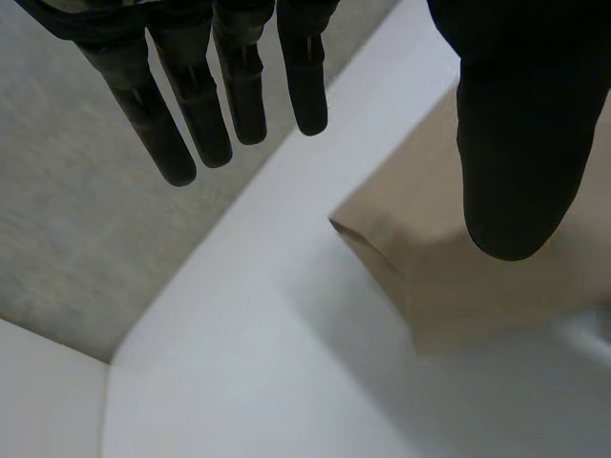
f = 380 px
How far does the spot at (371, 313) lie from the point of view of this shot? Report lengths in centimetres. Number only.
25
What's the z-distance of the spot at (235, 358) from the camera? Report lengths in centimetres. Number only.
33
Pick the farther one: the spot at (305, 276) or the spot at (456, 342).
spot at (305, 276)
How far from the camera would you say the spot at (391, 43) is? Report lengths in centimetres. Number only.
53
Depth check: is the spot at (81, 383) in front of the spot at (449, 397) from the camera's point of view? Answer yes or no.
no
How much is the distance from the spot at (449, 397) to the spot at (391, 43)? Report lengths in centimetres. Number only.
49
